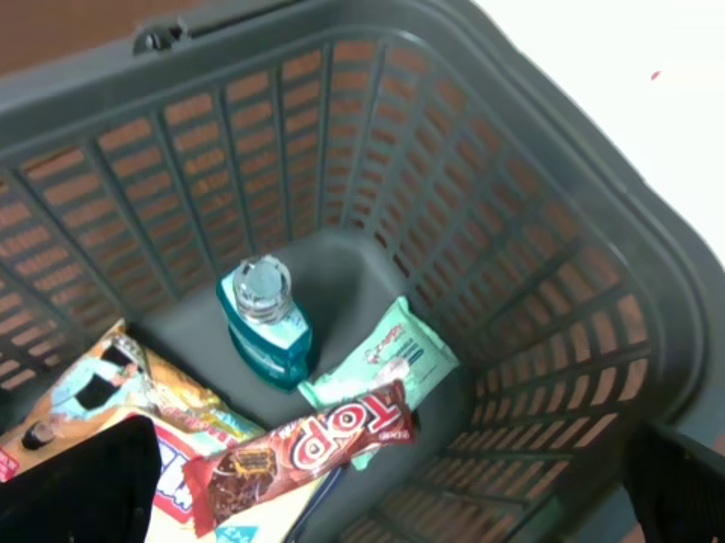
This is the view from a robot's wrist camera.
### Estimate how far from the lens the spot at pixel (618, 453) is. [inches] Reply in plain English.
The range from the camera to the spot at pixel (618, 453) is 7.9 inches.

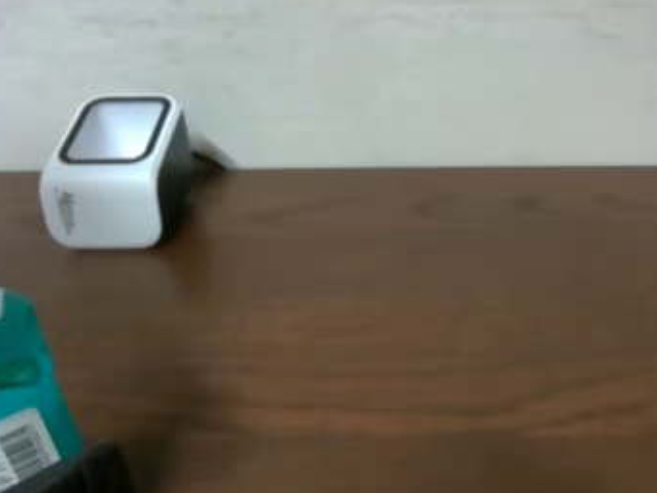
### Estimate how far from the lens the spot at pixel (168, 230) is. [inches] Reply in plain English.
The range from the camera to the spot at pixel (168, 230) is 20.3 inches.

